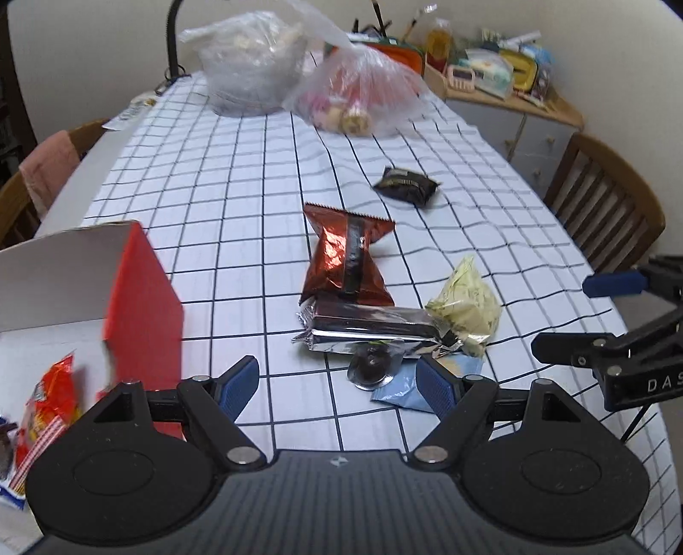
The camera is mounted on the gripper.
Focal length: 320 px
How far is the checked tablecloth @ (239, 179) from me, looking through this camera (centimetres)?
39.7 centimetres
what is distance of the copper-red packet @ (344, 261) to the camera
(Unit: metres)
0.261 metres
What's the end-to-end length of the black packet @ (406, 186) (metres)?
0.067 metres
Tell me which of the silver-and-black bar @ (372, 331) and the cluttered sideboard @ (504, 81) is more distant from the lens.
the cluttered sideboard
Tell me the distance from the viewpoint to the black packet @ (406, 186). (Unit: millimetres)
369 millimetres
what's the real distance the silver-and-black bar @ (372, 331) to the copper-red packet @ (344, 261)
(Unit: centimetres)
6.3 centimetres
